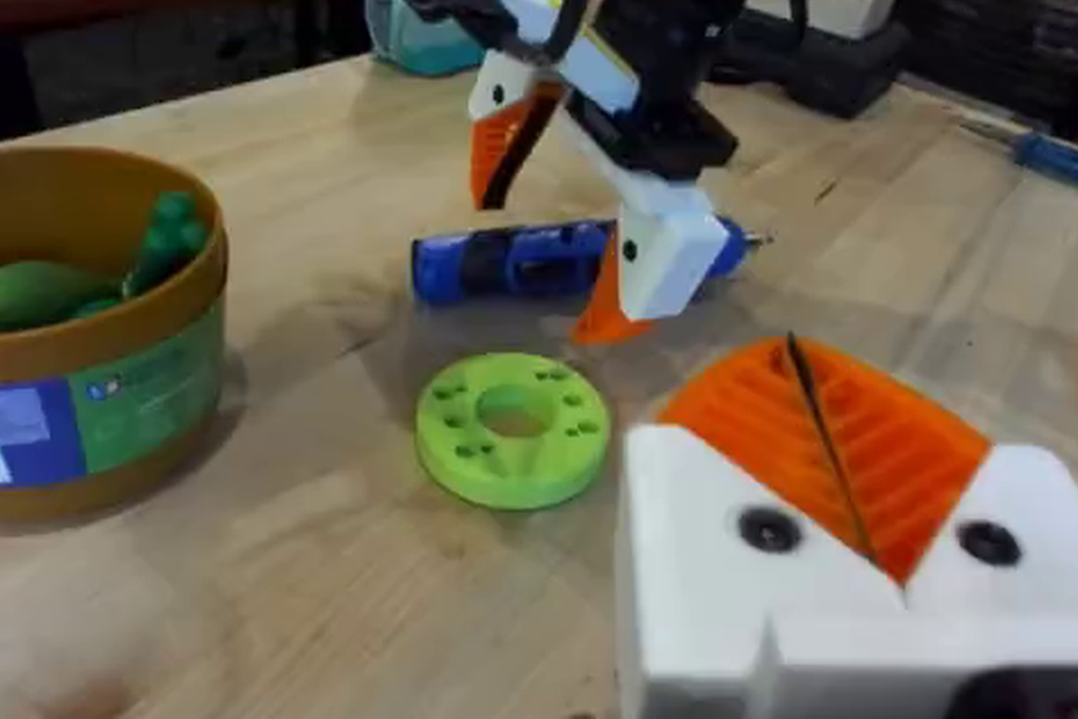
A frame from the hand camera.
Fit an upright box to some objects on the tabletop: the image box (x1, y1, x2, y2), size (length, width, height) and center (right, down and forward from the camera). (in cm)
- green ring disc: [416, 353, 612, 510], [8.3, 7.9, 2.0], [-1.2, 3.5, 38.0] cm

